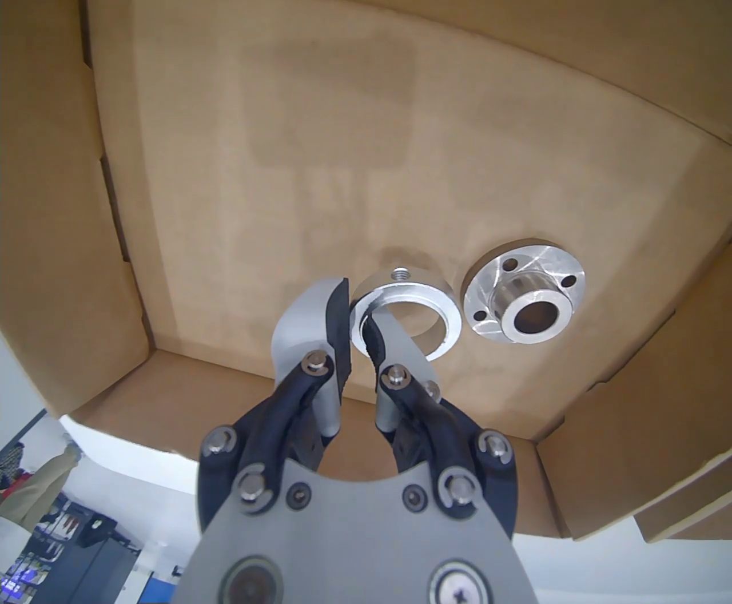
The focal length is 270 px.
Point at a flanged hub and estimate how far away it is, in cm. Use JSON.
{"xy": [515, 291], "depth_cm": 11.8}
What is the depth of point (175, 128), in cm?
11.5
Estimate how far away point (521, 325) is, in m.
0.126
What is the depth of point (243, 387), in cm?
18.8
